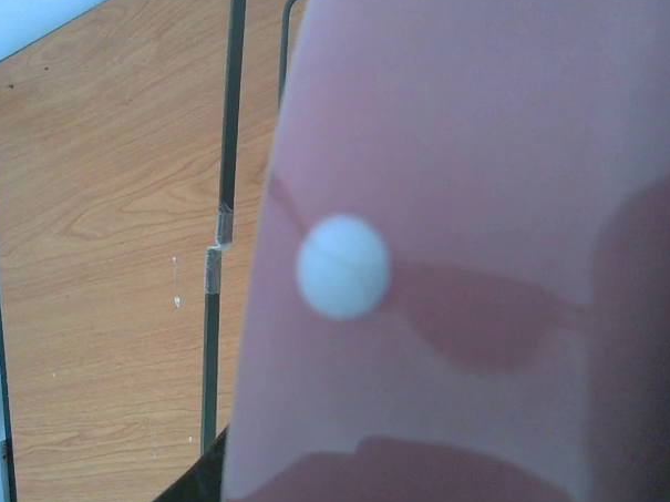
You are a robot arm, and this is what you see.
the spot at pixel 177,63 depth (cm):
36
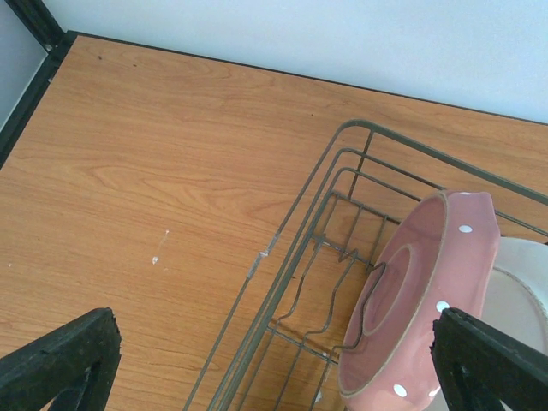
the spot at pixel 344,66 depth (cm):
44
